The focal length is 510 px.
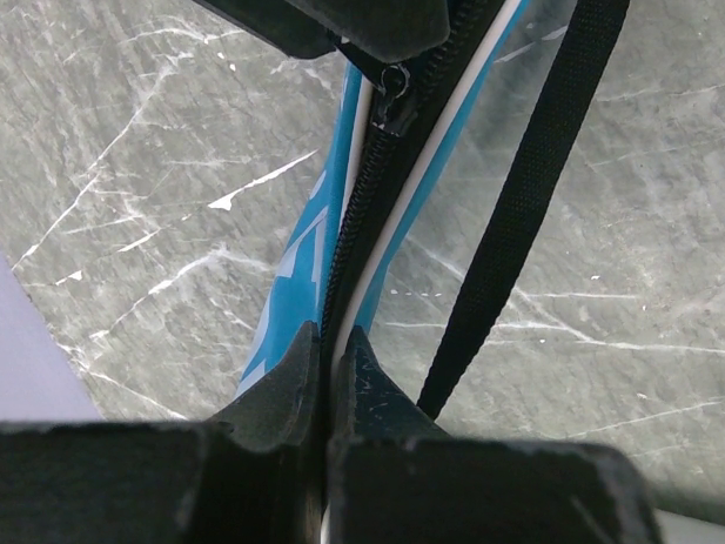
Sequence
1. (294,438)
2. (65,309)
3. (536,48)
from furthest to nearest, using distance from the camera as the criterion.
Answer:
(65,309), (536,48), (294,438)

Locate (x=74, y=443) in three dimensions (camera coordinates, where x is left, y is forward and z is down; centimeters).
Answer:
(1.9, 3.4, 1.1)

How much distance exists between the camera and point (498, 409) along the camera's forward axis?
33.1 cm

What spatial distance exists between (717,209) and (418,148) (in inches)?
8.31

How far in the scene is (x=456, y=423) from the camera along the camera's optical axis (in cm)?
34.8

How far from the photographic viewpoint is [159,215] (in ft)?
1.276

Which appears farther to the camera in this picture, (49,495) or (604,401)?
(604,401)

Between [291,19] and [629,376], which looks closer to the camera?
[291,19]

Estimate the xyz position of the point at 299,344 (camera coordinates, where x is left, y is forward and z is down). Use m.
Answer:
(0.015, 0.121, 0.017)

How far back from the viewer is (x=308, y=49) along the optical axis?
118mm

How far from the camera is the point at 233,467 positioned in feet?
0.138

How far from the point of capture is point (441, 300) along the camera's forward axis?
1.044ft

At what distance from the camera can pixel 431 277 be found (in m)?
0.315

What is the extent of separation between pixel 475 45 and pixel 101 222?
400 millimetres

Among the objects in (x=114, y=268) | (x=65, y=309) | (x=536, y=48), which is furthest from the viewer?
(x=65, y=309)

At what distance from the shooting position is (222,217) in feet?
1.194

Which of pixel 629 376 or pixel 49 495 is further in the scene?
pixel 629 376

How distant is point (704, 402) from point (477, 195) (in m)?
0.169

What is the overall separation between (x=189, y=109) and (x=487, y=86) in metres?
0.198

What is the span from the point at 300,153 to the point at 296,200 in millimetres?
31

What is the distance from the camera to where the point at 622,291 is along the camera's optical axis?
0.273 metres

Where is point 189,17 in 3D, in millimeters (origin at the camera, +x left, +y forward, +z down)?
(108, 316, -160)

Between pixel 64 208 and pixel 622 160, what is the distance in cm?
42.4
